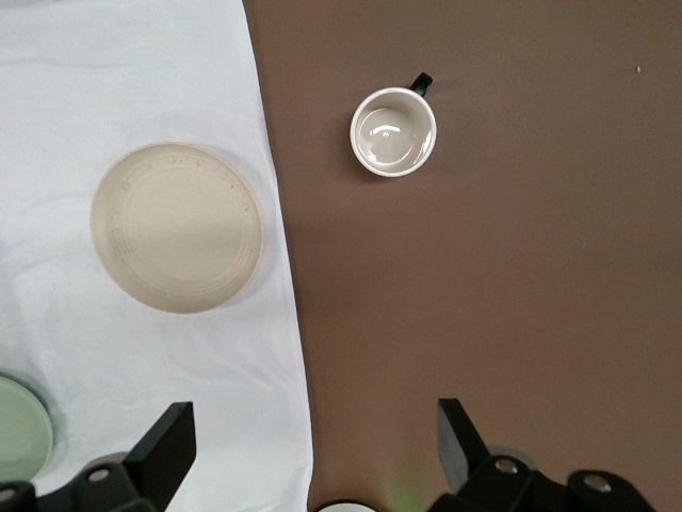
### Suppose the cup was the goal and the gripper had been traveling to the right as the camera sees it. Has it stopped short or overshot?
Stopped short

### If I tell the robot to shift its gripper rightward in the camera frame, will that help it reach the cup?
Yes

